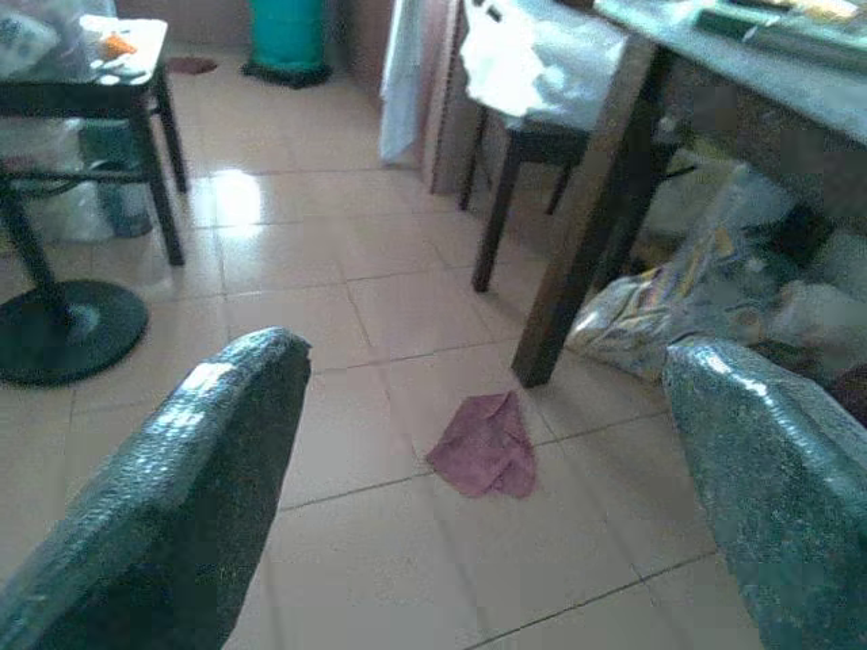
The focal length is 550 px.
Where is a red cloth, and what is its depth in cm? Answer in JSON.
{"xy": [482, 454], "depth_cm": 104.2}
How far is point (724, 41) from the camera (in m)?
0.63
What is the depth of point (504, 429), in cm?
109.0
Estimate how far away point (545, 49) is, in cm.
111.7
